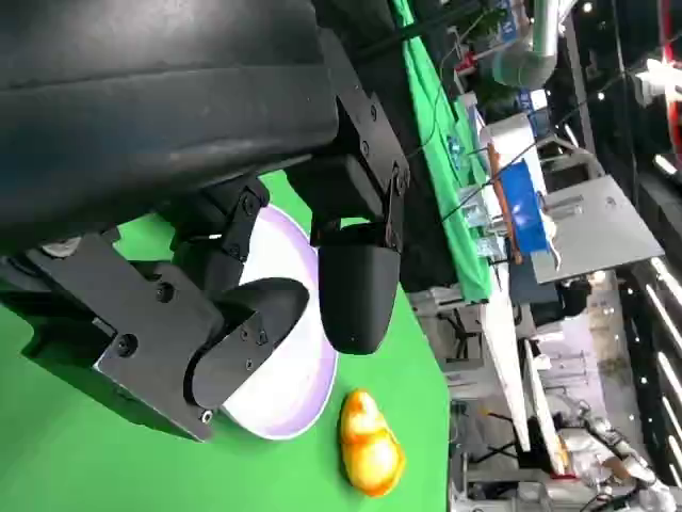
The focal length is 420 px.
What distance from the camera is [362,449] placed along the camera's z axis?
16.08 inches

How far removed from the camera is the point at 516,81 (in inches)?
58.72

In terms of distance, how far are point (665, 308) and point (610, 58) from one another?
2.411m

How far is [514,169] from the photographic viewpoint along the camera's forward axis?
1.062 m

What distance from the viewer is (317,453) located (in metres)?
0.391

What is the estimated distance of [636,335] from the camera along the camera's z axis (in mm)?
3709

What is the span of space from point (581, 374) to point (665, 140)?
2499 mm

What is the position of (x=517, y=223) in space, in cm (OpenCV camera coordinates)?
(44.0, -8.9, 108.2)

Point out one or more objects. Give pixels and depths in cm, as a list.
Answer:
- plate (279,400): 35.7 cm

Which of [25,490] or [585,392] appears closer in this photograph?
[25,490]

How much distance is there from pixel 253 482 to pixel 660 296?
14.194ft

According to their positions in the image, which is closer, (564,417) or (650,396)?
(564,417)

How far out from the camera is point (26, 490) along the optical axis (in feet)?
0.610

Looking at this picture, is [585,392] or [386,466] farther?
[585,392]

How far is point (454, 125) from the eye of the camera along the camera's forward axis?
1176mm

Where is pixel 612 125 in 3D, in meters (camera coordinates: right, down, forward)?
(2.715, -1.359, 4.248)

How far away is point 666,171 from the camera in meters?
4.231

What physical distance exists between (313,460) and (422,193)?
2.426 ft
